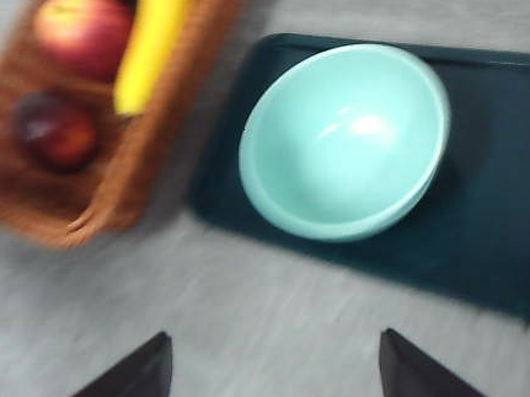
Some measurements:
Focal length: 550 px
Query: Which way is the red-orange fruit from the gripper, left or right?
1. left
2. right
Result: 1.
Query: Which way is the plum from the gripper, left or right?
1. right
2. left
Result: 2.
Query: Which way is the yellow banana from the gripper, left or right?
1. left
2. right
Result: 1.
Query: Which way is the pale green bowl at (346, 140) from the gripper, left or right?
1. left
2. right
Result: 2.
Query: Which way is the brown wicker basket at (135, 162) from the gripper, left or right?
1. right
2. left
Result: 2.
Query: In the direction the gripper is pointing, how far off is the red-orange fruit?
1. 0.351 m
2. 0.161 m
Result: 1.
